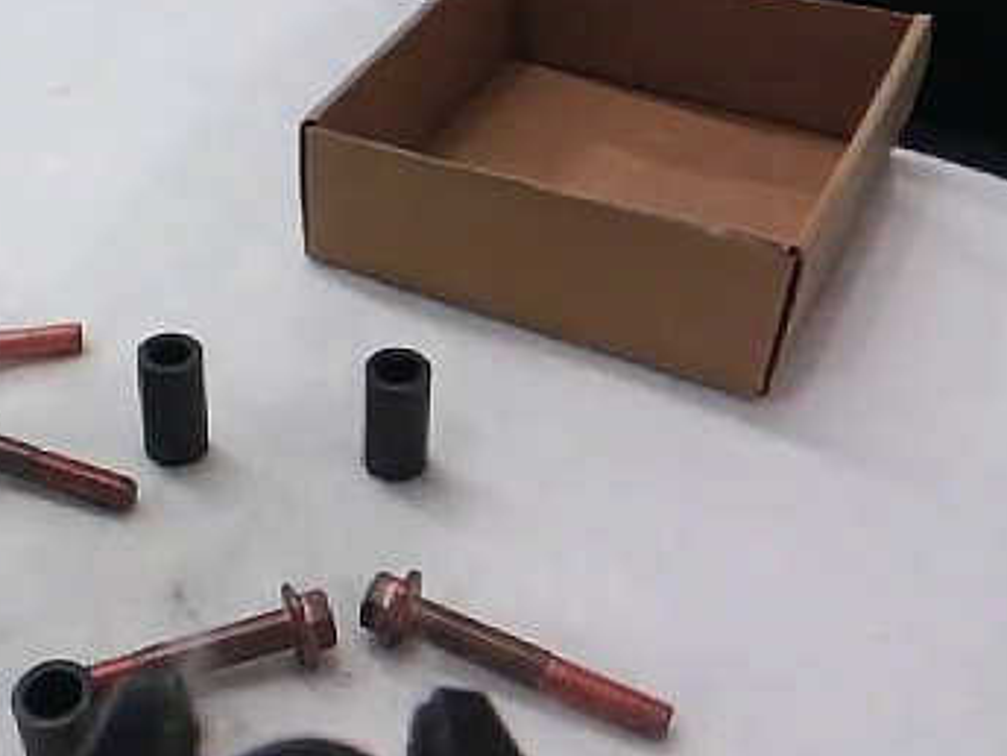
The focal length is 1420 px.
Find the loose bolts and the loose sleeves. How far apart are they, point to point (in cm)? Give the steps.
Loose bolts: at (513, 654), depth ≈ 32.2 cm
Loose sleeves: at (171, 394), depth ≈ 36.2 cm
Offset across the image ≈ 10.1 cm
Depth offset = 36.2 - 32.2 = 4.0 cm
Distance = √(offset across the image² + depth offset²) = √(10.1² + 4.0²) = 10.9 cm
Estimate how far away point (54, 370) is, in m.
0.405
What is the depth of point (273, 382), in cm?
40.0
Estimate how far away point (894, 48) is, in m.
0.472
